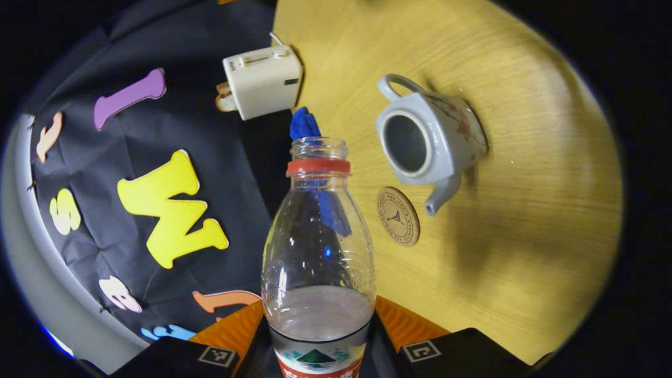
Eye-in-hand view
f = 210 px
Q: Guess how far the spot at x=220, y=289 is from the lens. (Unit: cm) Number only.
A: 51.3
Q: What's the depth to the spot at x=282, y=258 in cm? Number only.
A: 8.6
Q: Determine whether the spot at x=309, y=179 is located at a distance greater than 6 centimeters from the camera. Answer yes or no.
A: Yes.
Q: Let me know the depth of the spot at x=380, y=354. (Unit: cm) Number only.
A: 7.1
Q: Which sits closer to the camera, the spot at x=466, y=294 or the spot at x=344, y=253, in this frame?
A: spot at x=344, y=253
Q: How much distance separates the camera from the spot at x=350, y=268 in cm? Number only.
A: 8.8
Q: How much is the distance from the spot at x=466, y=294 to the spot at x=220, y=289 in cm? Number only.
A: 66.1
